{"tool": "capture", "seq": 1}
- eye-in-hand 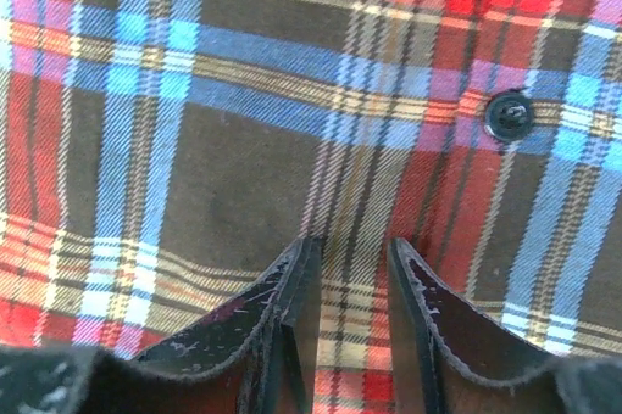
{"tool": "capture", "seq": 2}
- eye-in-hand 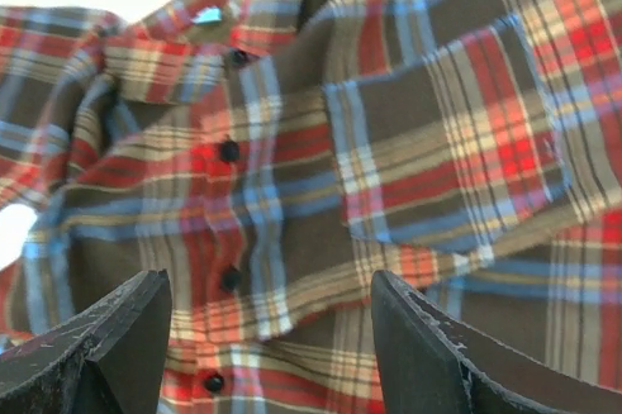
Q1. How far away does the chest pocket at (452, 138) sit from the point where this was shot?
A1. approximately 0.304 m

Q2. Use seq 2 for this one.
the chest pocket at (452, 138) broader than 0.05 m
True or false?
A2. true

